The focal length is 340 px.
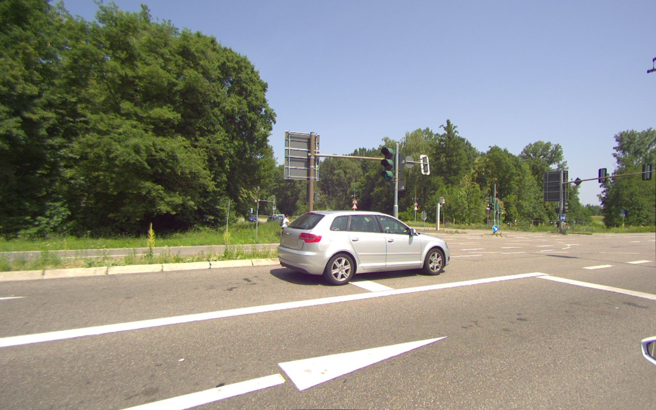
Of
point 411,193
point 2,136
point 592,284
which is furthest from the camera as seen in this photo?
point 411,193

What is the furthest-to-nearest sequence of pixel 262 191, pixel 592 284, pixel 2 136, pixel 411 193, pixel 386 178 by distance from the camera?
pixel 411 193, pixel 262 191, pixel 2 136, pixel 386 178, pixel 592 284

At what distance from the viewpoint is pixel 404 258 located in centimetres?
737

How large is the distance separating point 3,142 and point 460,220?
56115 millimetres

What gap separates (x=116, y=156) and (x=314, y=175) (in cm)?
1096

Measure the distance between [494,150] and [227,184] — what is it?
2645 inches

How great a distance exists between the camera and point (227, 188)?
30964 mm

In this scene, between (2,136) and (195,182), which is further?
(195,182)

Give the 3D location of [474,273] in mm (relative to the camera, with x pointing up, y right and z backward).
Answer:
(-1461, 3310, -7741)

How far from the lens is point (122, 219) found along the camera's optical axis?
23.1 metres

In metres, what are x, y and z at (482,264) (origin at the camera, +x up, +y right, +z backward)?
(-1.49, 4.14, -9.15)

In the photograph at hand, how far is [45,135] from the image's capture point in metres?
18.9

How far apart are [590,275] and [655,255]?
7211mm

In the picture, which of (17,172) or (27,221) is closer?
(27,221)

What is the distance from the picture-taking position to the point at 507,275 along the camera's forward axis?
749 cm

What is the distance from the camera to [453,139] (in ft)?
234

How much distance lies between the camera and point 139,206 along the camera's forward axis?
1999 cm

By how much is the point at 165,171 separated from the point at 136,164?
1.59 meters

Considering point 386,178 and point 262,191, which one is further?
point 262,191

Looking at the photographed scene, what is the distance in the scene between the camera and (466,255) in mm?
11143

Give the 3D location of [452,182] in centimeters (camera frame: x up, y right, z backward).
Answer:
(502, 2559, -7065)

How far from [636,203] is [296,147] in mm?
87417

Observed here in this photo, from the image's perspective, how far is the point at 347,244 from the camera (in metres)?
6.49
